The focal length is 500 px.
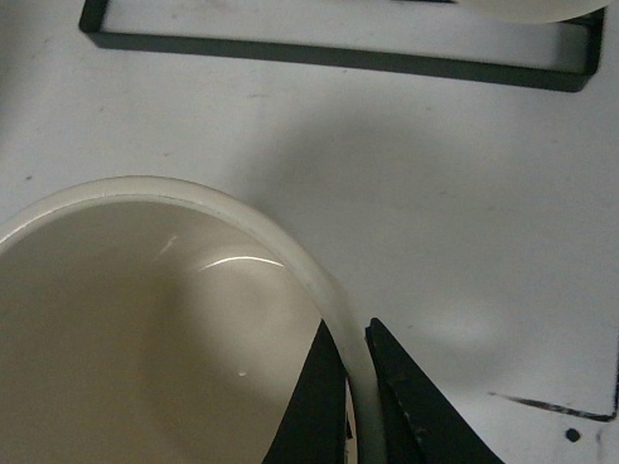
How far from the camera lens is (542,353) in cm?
18.4

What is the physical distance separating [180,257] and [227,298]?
0.068 feet

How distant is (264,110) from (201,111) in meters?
0.03

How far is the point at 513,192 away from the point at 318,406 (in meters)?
0.15

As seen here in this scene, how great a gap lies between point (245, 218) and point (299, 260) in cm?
1.2

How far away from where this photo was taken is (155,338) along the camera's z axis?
0.15 meters

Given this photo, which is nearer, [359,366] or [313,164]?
[359,366]

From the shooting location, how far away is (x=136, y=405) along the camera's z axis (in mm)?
143

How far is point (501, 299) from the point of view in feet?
0.62

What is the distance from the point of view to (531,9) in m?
0.14

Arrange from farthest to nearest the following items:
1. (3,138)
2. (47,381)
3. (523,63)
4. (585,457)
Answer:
(3,138) > (523,63) > (585,457) > (47,381)

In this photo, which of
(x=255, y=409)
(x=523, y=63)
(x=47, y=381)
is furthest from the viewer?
(x=523, y=63)

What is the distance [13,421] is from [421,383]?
3.48 inches

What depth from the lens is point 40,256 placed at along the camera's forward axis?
0.10 meters

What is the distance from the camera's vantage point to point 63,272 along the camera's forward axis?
0.11m

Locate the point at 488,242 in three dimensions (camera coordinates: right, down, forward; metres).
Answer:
(0.068, 0.004, 0.194)

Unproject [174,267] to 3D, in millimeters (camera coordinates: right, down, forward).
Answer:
(-41, 11, 150)

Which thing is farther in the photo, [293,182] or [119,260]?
[293,182]

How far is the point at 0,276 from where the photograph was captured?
0.10m

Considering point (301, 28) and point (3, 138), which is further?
point (3, 138)

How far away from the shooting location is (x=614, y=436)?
176 mm

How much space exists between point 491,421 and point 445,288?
0.05m

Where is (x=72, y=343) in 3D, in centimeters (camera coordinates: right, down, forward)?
(-6.0, 2.8, 12.6)
